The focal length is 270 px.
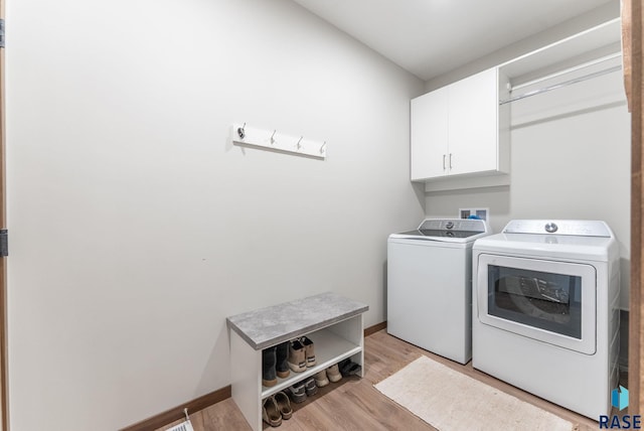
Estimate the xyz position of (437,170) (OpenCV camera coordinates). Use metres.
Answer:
(1.09, -0.42, 2.51)

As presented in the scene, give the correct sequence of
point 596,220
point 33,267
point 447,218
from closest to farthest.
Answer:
1. point 33,267
2. point 596,220
3. point 447,218

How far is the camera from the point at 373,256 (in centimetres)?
244

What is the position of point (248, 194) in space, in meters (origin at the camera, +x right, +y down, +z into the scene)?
(-0.47, -0.13, 1.68)

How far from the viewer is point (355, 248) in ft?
7.50

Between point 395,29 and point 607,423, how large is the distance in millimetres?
2825

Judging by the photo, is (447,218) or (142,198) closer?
(142,198)

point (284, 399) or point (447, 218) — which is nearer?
point (284, 399)

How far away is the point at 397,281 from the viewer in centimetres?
233

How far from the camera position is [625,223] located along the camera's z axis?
1.77 meters

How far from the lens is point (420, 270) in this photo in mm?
2168

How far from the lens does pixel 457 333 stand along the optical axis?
1956 millimetres

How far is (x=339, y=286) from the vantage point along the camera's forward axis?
2.18 metres

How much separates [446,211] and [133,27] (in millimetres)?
2802

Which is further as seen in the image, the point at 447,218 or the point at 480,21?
the point at 447,218

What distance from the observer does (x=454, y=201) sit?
106 inches

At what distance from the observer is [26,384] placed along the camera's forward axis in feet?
3.64

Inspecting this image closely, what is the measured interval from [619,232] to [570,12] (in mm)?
1607

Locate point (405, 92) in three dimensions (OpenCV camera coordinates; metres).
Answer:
(0.85, -1.26, 2.71)

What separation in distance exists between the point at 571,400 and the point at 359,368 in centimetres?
119

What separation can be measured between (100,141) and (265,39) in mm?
1155

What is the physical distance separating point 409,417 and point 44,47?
2479 mm

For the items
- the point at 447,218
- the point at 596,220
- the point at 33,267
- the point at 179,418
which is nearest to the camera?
the point at 33,267
